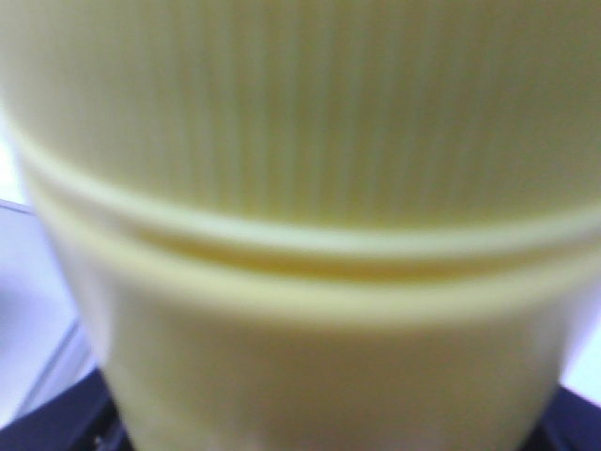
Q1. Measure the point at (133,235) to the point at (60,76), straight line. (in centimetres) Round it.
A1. Just about 7 cm.

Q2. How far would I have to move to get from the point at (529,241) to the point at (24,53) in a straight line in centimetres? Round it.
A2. Roughly 24 cm.

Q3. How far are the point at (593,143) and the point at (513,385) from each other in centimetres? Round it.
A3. Looks like 14 cm.

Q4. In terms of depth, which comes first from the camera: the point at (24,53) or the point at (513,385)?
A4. The point at (513,385) is closer.

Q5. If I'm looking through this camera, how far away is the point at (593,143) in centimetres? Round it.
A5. Estimated at 18 cm.

